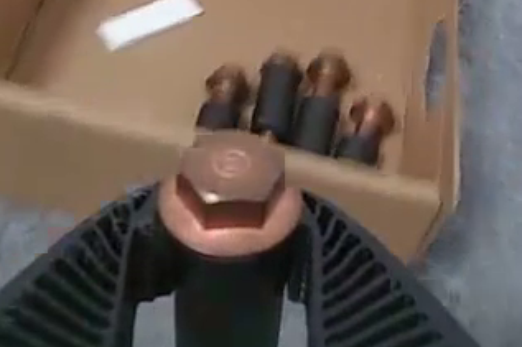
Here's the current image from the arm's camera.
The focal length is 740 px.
> For my lab report, what is the width of the copper bolt at (326,73)? Use centimetres. Just the number.
2.0
> What's the distance between the copper bolt at (326,73) and the white paper slip at (172,10)? Use centimetres. Just the number.
8.9
